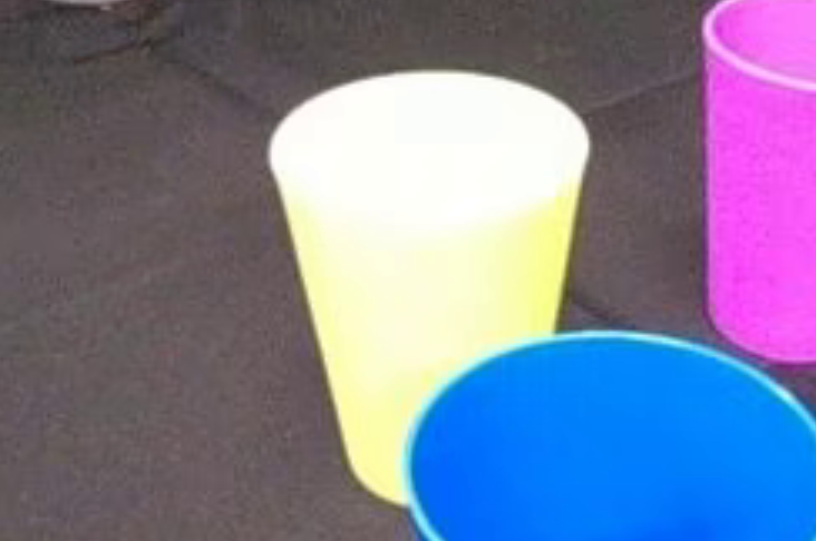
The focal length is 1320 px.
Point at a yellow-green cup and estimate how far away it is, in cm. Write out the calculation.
Location: (429, 185)
Edges: (312, 309), (571, 242)
Span in pixels = √((571 - 312)² + (309 - 242)²) = 268 px
Real span ≈ 5.4 cm
Distance from the camera = focal length · real span / span in pixels = 1320 · 5.4 / 268 = 26.6 cm
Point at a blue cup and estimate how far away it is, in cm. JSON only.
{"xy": [623, 495], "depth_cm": 23.5}
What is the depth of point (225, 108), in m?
0.455
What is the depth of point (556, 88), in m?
0.470
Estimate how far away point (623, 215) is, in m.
0.403
